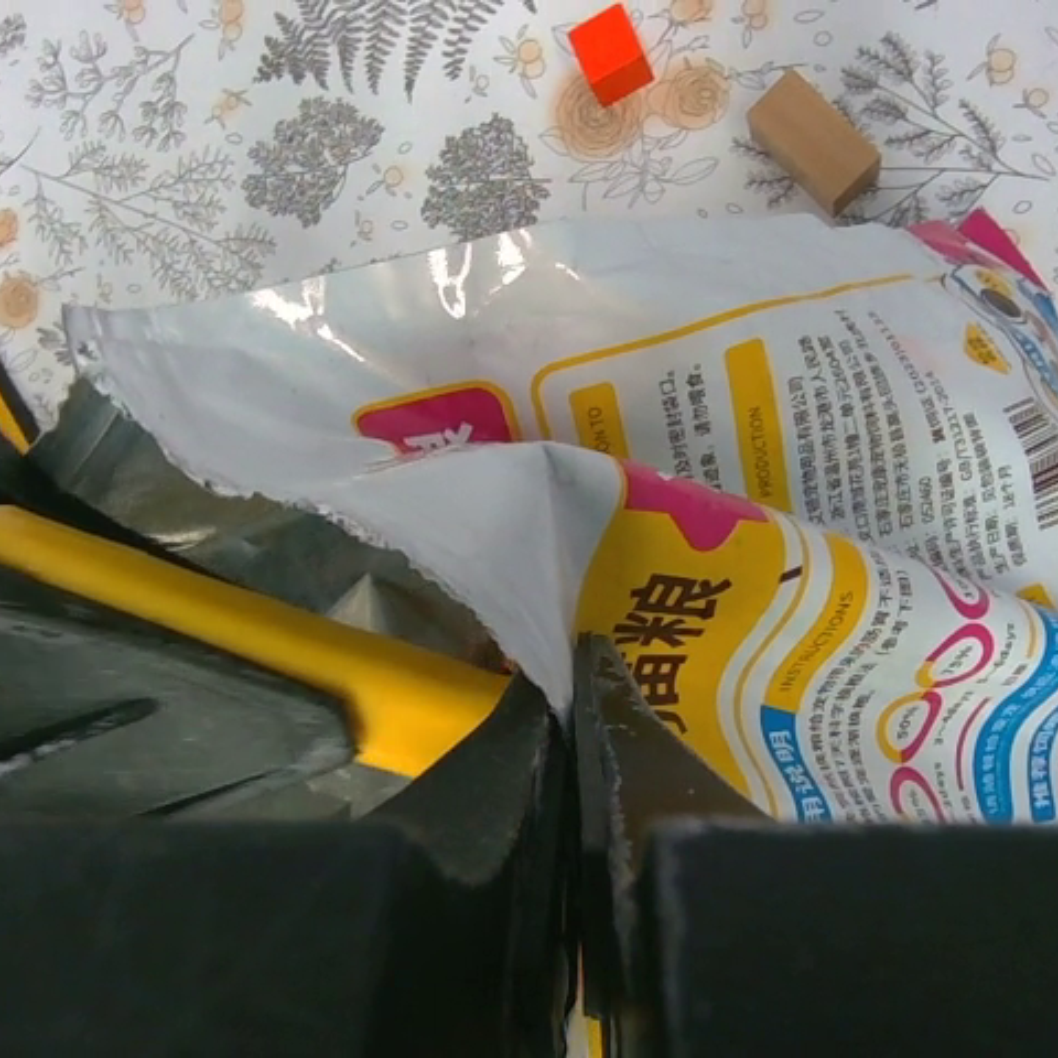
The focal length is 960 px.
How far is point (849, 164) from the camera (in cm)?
35.9
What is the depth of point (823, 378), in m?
0.199
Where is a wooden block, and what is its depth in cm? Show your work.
Location: (807, 137)
Endpoints: (764, 94), (863, 191)
Size in pixels = √((863 - 764)² + (191 - 94)²) = 139 px
Real size ≈ 5.4 cm
Depth = focal length · real size / size in pixels = 960 · 5.4 / 139 = 37.3 cm
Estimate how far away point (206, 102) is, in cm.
46.0
